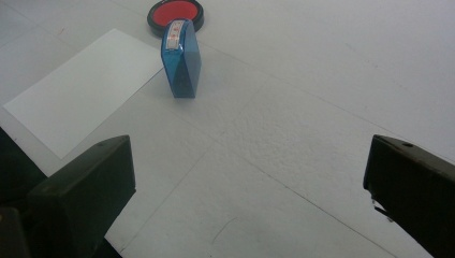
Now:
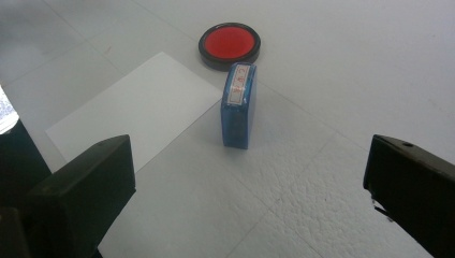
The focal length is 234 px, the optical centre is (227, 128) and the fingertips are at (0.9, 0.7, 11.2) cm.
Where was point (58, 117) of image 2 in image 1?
[15, 94]
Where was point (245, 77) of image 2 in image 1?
[180, 27]
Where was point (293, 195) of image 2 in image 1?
[235, 127]
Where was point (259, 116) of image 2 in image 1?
[204, 71]
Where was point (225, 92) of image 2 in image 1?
[164, 41]
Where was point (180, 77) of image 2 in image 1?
[132, 48]
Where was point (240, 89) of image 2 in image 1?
[176, 36]
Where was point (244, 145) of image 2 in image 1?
[191, 94]
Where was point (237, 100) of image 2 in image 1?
[174, 45]
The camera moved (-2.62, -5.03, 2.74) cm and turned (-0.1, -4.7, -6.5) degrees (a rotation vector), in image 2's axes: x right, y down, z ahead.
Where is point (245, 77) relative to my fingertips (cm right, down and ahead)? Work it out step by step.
Match in image 1: (180, 27)
Lens distortion: small
Without the rotation = (180, 27) rotated by (0.1, 4.7, 6.5) degrees = (211, 24)
Shift in y = 24 - 77 = -53 px
Pixels from centre = 24 - 128 = -104 px
Depth = (focal length · move down - pixels from centre · move ahead) / shift = (234 · (-5.03) - (-104) · 2.74) / (-53) = (-1177.02 - (-284.96)) / (-53) = -892.06 / (-53) = 16.8 cm
Right of the camera = (x - centre x) · depth / focal length = (245 - 227) · 16.8 / 234 = 1.3 cm
Down from the camera = (y - centre y) · depth / focal length = (77 - 128) · 16.8 / 234 = -3.7 cm
From the fingertips = (right, down, depth) - fingertips = (1.3, -3.7, 16.8) - (0.9, 0.7, 11.2) = (0.4, -4.4, 5.6) cm
Between the fingers? no
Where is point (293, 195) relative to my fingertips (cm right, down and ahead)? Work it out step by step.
Match in image 1: (235, 127)
Lens distortion: small
Without the rotation = (235, 127) rotated by (0.1, 4.7, 6.5) degrees = (254, 129)
Shift in y = 129 - 195 = -66 px
Pixels from centre = 129 - 128 = 1 px
Depth = (focal length · move down - pixels from centre · move ahead) / shift = (234 · (-5.03) - 1 · 2.74) / (-66) = (-1177.02 - 2.74) / (-66) = -1179.76 / (-66) = 17.9 cm
Right of the camera = (x - centre x) · depth / focal length = (293 - 227) · 17.9 / 234 = 5.0 cm
Down from the camera = (y - centre y) · depth / focal length = (195 - 128) · 17.9 / 234 = 5.1 cm
From the fingertips = (right, down, depth) - fingertips = (5.0, 5.1, 17.9) - (0.9, 0.7, 11.2) = (4.1, 4.4, 6.7) cm
Between the fingers? no
